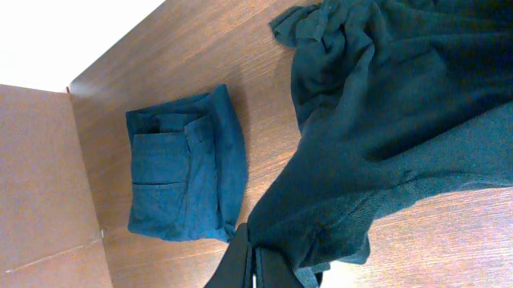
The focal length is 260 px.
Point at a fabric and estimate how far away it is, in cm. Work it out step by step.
Position in the image: (189, 167)
Opposite edges: (185, 98), (188, 239)
Apparent size = sqrt((188 - 185)^2 + (239 - 98)^2) = 141 px
Real size ≈ 26.1 cm
Depth = focal length * real size / apparent size = 260 * 26.1 / 141 = 48.1 cm
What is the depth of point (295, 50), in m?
0.412
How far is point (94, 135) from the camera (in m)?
0.666
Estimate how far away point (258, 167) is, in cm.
44.6
